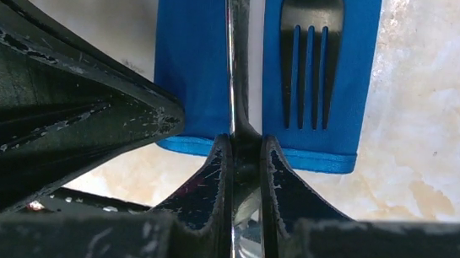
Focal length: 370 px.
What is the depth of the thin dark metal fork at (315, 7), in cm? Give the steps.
Physical size ≈ 2.6 cm
Endpoints: (282, 5), (344, 9)
Apparent size = √((344 − 282)² + (9 − 5)²) = 62 px
Distance from the camera = focal length × physical size ÷ apparent size = 370 × 2.6 ÷ 62 = 15.5 cm
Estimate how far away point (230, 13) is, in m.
0.131
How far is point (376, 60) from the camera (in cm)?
16.9
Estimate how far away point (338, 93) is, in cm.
15.9
